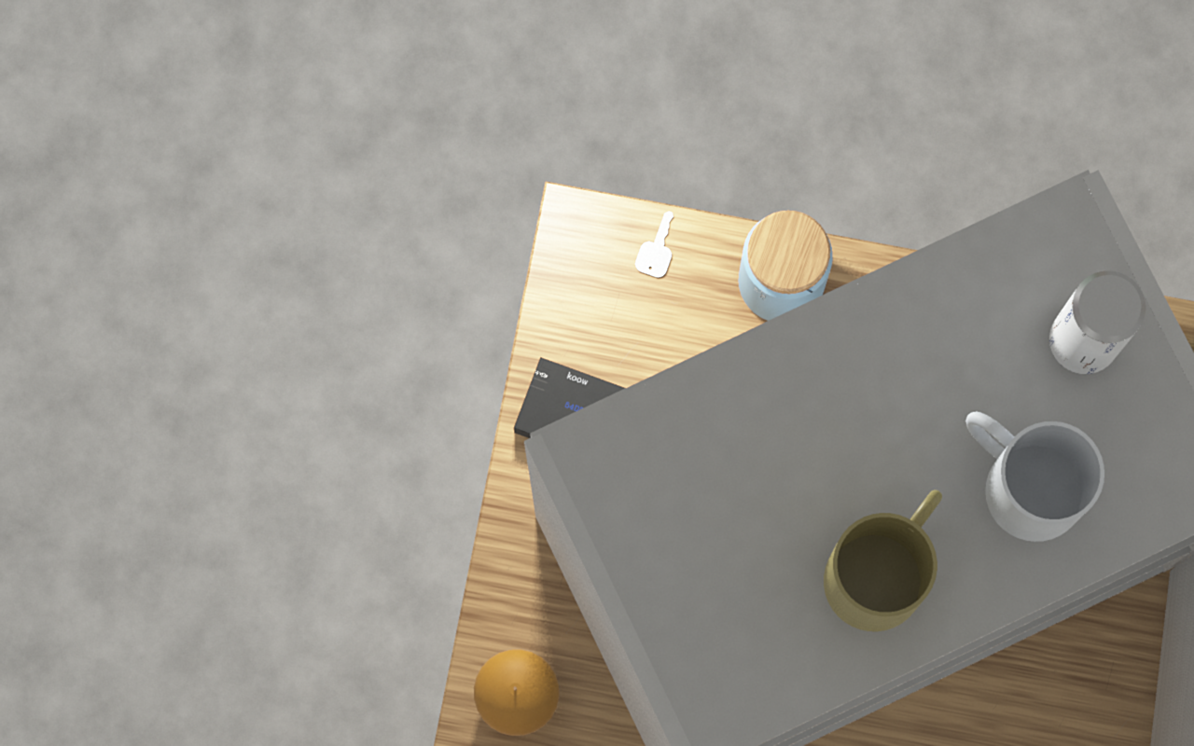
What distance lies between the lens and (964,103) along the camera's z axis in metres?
3.85

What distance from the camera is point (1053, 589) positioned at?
2.49 metres

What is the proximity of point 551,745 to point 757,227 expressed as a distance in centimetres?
48.3

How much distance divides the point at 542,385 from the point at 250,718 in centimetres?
95.7

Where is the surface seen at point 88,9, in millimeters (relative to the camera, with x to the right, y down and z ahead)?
(-592, -423, 3868)

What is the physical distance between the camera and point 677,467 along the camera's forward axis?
2504 mm

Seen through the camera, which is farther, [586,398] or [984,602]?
[586,398]

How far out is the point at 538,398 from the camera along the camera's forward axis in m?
2.91

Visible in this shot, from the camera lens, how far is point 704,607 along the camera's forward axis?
2.48 m

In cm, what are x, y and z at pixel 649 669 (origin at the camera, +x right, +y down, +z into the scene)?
(3.9, 22.1, 247.6)

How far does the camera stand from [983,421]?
95.52 inches

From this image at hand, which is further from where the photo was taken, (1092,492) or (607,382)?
(607,382)

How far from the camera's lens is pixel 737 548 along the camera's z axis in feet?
8.18

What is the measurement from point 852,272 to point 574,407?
0.915 feet

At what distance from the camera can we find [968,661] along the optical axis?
287.8cm

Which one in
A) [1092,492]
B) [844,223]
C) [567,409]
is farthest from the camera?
[844,223]

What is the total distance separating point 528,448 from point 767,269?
1.311ft
